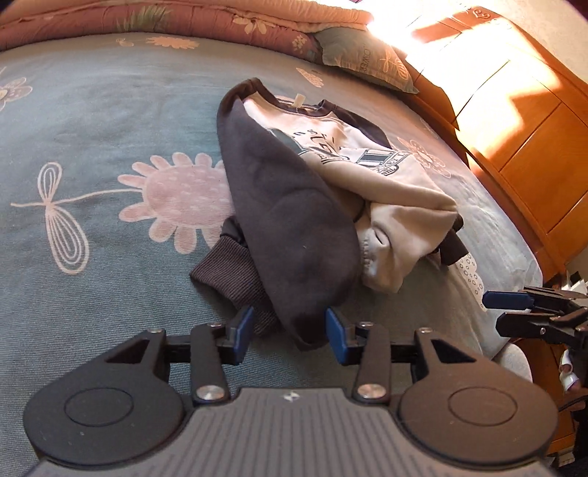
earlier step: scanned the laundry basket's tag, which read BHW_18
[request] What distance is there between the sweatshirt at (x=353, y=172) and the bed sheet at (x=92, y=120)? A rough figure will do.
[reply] about 31 centimetres
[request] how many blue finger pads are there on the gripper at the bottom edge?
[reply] there are two blue finger pads.
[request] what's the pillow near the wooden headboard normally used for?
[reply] resting your head on
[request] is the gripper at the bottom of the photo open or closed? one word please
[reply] open
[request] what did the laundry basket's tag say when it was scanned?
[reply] it said BHW_18
